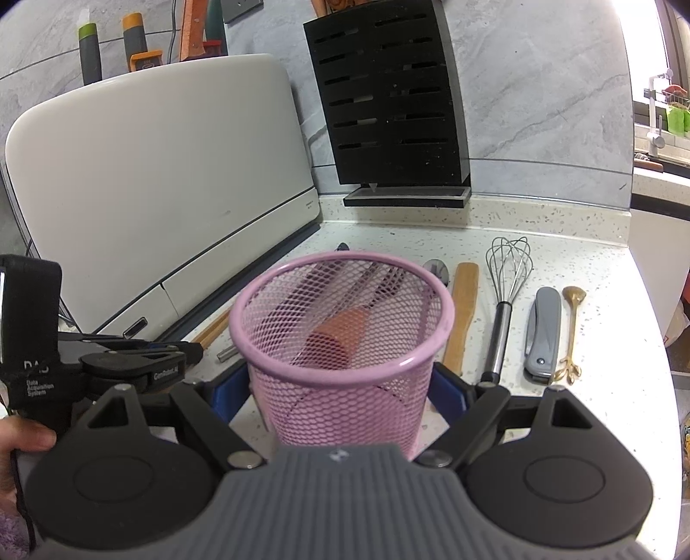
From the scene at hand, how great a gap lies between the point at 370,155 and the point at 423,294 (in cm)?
28.0

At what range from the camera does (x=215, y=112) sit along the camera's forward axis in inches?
11.61

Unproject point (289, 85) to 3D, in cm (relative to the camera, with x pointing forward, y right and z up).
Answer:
(37.6, -7.0, 28.2)

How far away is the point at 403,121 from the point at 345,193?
0.170 meters

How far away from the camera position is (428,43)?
0.243 m

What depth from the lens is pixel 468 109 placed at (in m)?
0.308

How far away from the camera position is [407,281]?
13.2 cm

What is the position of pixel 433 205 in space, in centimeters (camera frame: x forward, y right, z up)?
(34.8, 10.6, 9.6)

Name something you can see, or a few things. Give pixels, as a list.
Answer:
- pink mesh cup (345, 409)

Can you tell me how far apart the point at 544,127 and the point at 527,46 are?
96mm

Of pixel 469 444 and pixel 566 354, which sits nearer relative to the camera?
pixel 469 444

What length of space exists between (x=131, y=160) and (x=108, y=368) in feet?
0.641

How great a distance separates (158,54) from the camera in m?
0.245

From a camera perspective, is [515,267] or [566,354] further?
[515,267]

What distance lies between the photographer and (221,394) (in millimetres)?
94

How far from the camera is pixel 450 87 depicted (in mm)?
263

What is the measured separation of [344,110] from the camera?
13.21 inches

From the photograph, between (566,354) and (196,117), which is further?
(196,117)
